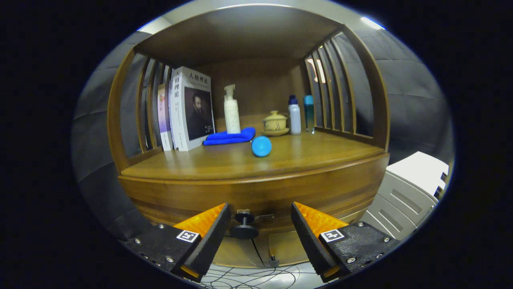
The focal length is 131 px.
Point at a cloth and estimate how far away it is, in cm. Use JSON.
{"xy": [230, 138], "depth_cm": 34.0}
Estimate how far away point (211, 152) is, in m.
0.26
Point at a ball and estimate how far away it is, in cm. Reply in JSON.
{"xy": [261, 146], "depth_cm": 20.3}
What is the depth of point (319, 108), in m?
0.42
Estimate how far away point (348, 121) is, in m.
0.27
